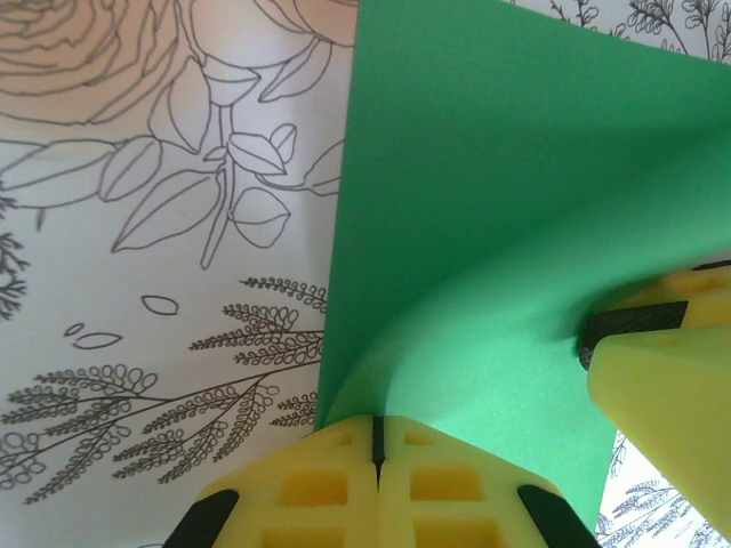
- How much distance separates the camera from pixel (0, 397)?
- 6.4cm from the camera.
- Pixel (540, 386) is how far from the counter seen at (138, 171)?
- Approximately 10.1cm.
- what's the real distance pixel (119, 211) to pixel (589, 201)
- Straight line: 9.3cm.
- What distance is the counter seen at (138, 171) from the camera at?
- About 6.3cm from the camera.
- Check if pixel (324, 360) is closer to camera than pixel (540, 386). Reply YES or NO.
- YES
- Find the distance between pixel (119, 211) and the camera.
- Its depth is about 6.3cm.
- need distance pixel (578, 156) to pixel (645, 508)
- About 13.9cm apart.
